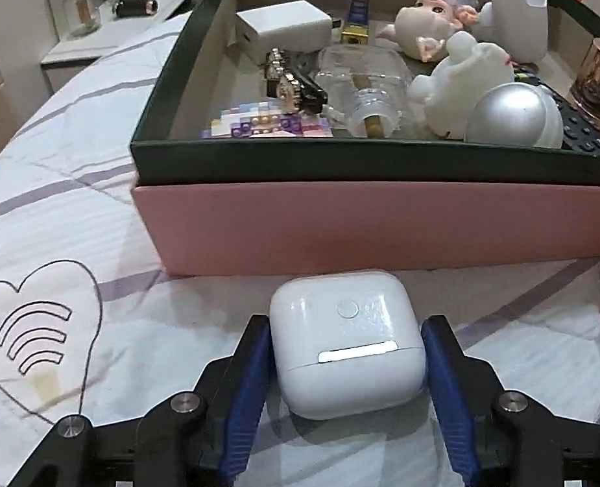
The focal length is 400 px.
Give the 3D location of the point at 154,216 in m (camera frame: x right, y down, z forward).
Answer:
(-0.044, -0.007, 0.114)

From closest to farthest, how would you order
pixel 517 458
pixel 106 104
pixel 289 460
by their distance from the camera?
pixel 517 458
pixel 289 460
pixel 106 104

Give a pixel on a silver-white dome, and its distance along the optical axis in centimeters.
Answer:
[514,115], 13.6 centimeters

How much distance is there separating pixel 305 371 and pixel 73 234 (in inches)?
4.31

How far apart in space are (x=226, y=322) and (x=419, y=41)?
183mm

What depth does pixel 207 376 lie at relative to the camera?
91 mm

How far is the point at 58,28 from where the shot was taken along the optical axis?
0.792m

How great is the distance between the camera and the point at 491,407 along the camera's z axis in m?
0.072

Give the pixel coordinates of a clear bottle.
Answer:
(368, 82)

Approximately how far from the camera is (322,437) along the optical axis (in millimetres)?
107

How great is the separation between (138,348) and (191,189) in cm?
5.7

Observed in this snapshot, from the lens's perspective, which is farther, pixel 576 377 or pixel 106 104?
pixel 106 104

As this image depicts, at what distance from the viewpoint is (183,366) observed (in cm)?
11.9

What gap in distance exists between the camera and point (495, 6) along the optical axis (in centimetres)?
20.9

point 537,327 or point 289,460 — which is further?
point 537,327

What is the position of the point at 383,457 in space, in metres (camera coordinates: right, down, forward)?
(0.023, 0.063, 0.104)

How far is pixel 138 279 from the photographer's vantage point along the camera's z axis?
0.443 feet

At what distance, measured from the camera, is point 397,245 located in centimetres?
12.7

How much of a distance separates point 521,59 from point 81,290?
28.8 cm
